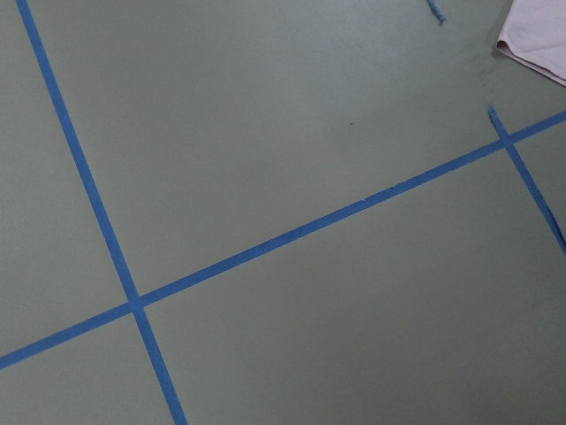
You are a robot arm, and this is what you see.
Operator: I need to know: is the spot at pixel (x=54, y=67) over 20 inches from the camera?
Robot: Nope
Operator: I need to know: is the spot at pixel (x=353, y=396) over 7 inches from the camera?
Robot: Yep
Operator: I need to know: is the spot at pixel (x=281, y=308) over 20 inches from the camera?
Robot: Nope
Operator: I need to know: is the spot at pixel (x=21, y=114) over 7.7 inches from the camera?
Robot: Yep
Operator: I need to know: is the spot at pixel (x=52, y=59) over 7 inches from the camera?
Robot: Yep
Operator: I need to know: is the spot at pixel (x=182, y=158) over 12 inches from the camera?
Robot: Yep
